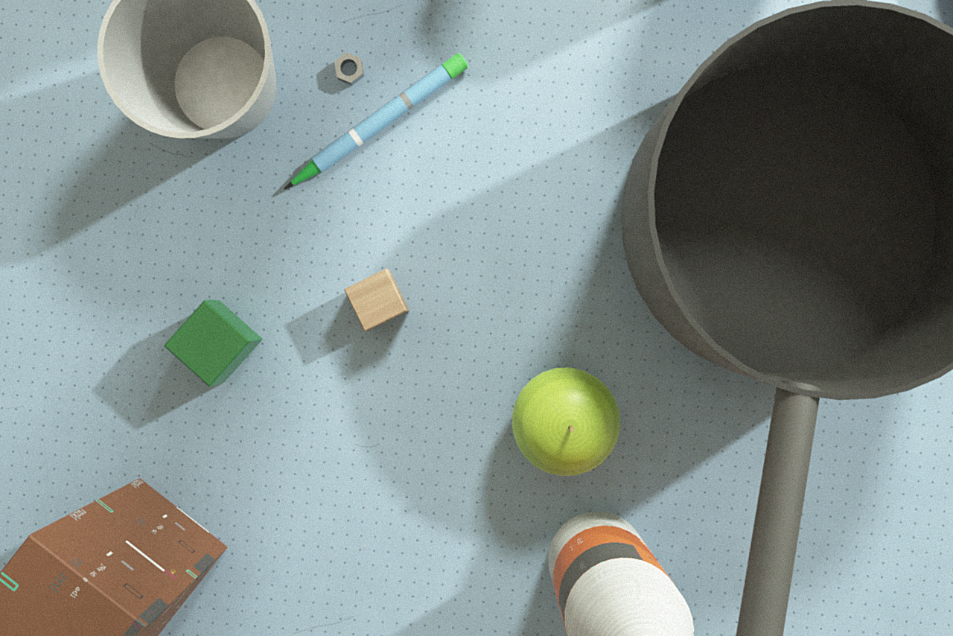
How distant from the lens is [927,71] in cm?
55.1

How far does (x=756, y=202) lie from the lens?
61.6cm

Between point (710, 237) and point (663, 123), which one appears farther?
point (710, 237)

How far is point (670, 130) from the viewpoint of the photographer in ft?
2.020

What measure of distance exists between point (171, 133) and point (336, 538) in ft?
0.852

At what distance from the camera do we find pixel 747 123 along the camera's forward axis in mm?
616

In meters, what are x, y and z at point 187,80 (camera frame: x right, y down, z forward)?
(-0.176, -0.144, 0.615)

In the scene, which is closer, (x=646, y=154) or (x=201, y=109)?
(x=646, y=154)

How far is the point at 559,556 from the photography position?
0.576 metres

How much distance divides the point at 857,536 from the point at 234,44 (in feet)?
1.591

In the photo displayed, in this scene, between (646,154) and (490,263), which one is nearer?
(646,154)

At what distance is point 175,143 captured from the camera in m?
0.620

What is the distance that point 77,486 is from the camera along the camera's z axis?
0.623 m

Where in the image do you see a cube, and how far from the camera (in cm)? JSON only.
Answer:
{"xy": [213, 342], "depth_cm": 58.6}

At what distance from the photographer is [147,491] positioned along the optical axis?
2.007 ft

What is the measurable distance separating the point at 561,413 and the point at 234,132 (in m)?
0.246

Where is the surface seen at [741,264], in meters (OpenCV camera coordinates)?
(0.161, -0.032, 0.617)

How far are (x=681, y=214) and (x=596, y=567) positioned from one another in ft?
0.747
